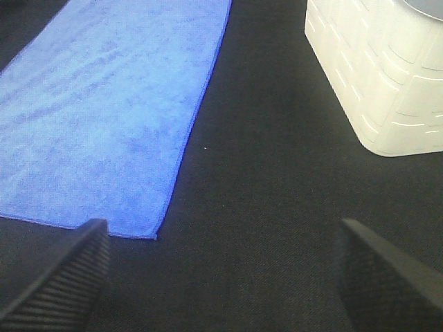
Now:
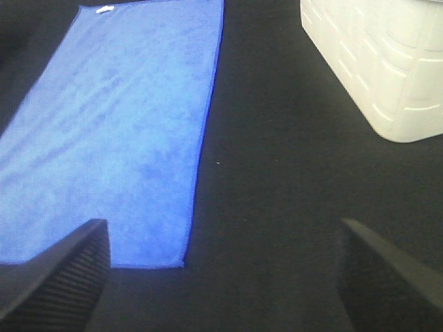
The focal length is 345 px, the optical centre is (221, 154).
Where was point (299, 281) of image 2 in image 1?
[268, 270]
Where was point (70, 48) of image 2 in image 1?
[71, 14]
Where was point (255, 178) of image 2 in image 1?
[240, 168]
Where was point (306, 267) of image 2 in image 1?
[277, 257]
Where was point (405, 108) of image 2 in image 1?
[392, 121]
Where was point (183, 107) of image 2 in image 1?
[178, 90]
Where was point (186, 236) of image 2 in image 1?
[163, 213]
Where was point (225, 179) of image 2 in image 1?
[210, 164]
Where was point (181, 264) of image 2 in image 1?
[154, 237]
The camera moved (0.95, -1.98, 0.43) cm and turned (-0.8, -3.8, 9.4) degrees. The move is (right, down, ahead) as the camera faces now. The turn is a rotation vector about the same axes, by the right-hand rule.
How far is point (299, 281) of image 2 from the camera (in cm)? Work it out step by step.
In image 1: (268, 270)
Lens distortion: small
Without the rotation = (268, 270) rotated by (0.8, 3.8, -9.4) degrees = (309, 255)
Disparity in y = 255 - 281 = -26 px
Pixels from centre = 255 - 154 = 101 px
Depth = (focal length × move down - pixels from centre × move ahead) / disparity = (345 × (-1.98) - 101 × 0.43) / (-26) = (-683.1 - 43.43) / (-26) = -726.53 / (-26) = 27.9 cm
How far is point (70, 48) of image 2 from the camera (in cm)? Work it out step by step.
In image 1: (71, 14)
Lens distortion: small
Without the rotation = (71, 14) rotated by (0.8, 3.8, -9.4) degrees = (76, 36)
Disparity in y = 36 - 48 = -12 px
Pixels from centre = 36 - 154 = -118 px
Depth = (focal length × move down - pixels from centre × move ahead) / disparity = (345 × (-1.98) - (-118) × 0.43) / (-12) = (-683.1 - (-50.74)) / (-12) = -632.36 / (-12) = 52.7 cm
